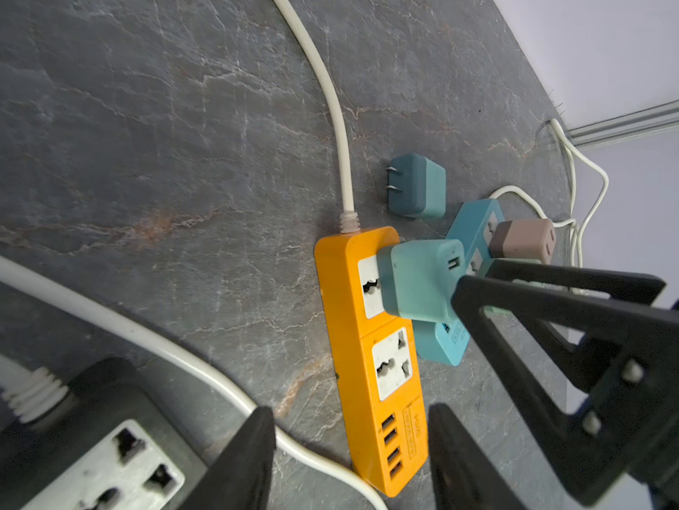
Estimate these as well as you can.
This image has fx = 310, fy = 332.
Estimate the left/right move needed to align the gripper with the black strip located at column 94, row 473.
8.1 centimeters to the left.
Looking through the gripper camera, what's the vertical distance between the gripper's aim line and the black strip located at column 94, row 473?
Just 1.8 centimeters down.
from the fingertips, is the orange strip located at column 341, row 312 under 20 centimeters away
Reply YES or NO.
YES
